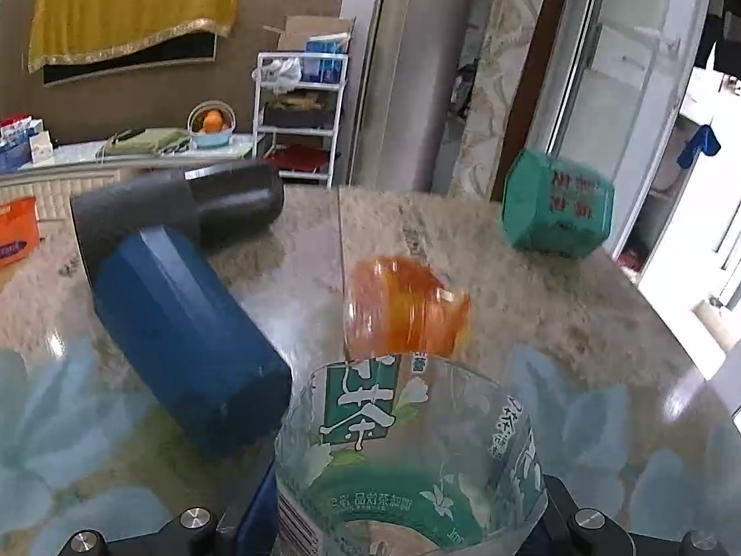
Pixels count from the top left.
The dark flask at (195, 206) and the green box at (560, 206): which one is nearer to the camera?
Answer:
The dark flask.
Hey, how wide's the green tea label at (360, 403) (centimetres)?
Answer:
1.9 cm.
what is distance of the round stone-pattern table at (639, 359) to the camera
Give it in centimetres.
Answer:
30.5 cm.
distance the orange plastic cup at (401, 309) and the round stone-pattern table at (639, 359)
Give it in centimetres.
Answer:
23.0 cm.
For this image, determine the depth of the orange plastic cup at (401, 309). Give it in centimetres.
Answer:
20.8 cm.
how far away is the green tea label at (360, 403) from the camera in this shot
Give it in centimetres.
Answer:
11.0 cm.
